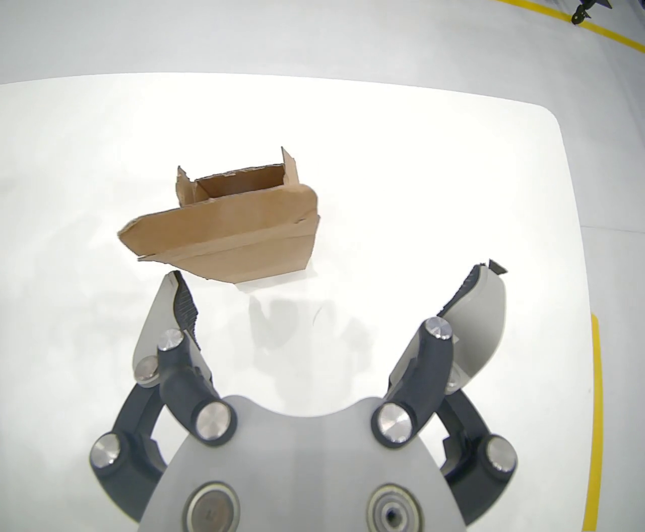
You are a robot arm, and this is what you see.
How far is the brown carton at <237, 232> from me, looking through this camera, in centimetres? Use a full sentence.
The brown carton at <237, 232> lies at roughly 10.4 cm from the camera.
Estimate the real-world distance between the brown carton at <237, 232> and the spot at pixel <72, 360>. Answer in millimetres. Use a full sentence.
Measured point to point, the brown carton at <237, 232> and the spot at pixel <72, 360> are 282 mm apart.
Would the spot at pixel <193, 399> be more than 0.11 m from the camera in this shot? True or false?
false
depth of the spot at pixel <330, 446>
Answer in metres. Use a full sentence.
The spot at pixel <330, 446> appears at a camera distance of 0.055 m.
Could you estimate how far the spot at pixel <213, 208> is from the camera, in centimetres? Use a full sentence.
From the lens, the spot at pixel <213, 208> is about 9.2 cm away.
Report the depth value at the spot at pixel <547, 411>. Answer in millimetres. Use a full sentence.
The distance from the camera to the spot at pixel <547, 411> is 250 mm.
